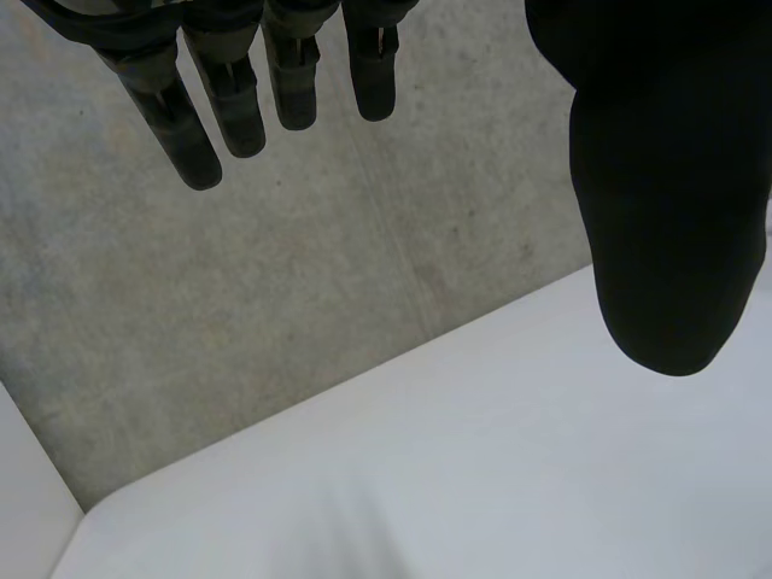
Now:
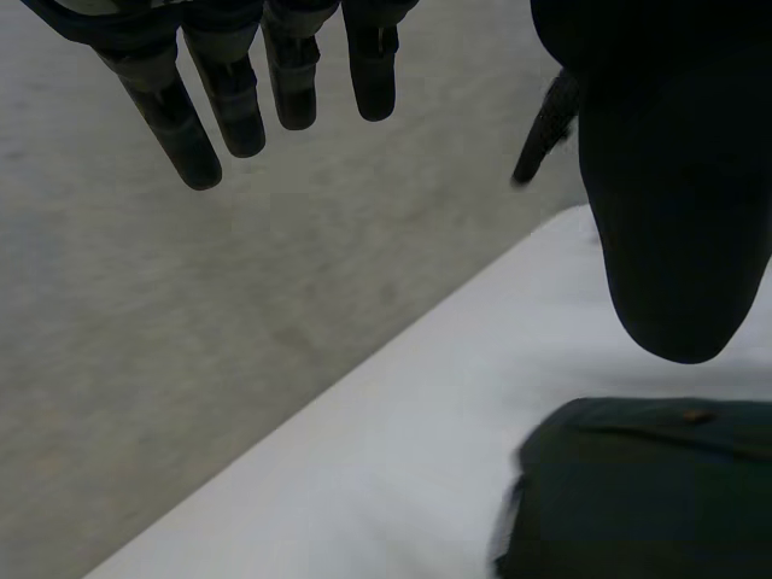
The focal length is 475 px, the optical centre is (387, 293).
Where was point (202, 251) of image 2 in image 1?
[367, 176]
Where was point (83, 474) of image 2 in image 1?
[236, 353]
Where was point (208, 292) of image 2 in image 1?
[365, 215]
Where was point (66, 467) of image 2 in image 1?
[225, 343]
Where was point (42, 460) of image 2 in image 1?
[209, 332]
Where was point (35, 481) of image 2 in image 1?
[201, 348]
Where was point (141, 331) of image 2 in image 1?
[304, 239]
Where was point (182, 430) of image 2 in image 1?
[320, 335]
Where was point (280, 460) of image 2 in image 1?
[406, 379]
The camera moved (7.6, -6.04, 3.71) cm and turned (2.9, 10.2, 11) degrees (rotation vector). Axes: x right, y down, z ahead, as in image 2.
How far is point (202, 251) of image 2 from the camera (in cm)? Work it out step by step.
Same point in image 1: (367, 176)
Lens distortion: small
With the camera's turn undone = (367, 176) rotated by (-2.9, -10.2, -11) degrees = (262, 212)
Shift in x = 262 - 202 = 60 px
Pixels from centre = 262 - 387 = -125 px
Depth = (focal length · move right - pixels from centre · move ahead) / shift = (475 · 7.6 - (-125) · 3.71) / 60 = (3610 - (-463.75)) / 60 = 4073.75 / 60 = 67.9 cm
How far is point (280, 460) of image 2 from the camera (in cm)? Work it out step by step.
Same point in image 1: (406, 379)
Lens distortion: small
With the camera's turn undone = (406, 379) rotated by (-2.9, -10.2, -11) degrees = (340, 407)
Shift in x = 340 - 280 = 60 px
Pixels from centre = 340 - 387 = -47 px
Depth = (focal length · move right - pixels from centre · move ahead) / shift = (475 · 7.6 - (-47) · 3.71) / 60 = (3610 - (-174.37)) / 60 = 3784.37 / 60 = 63.1 cm
